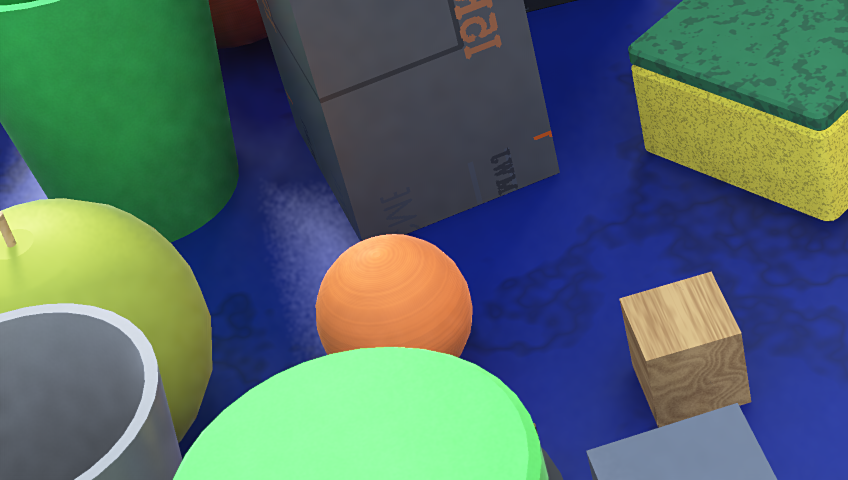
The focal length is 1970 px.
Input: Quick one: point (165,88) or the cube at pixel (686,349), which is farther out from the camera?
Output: point (165,88)
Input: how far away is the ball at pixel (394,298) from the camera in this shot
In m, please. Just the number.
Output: 0.516
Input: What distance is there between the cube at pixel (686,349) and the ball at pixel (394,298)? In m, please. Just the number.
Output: 0.077
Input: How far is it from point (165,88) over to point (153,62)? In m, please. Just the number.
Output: 0.011
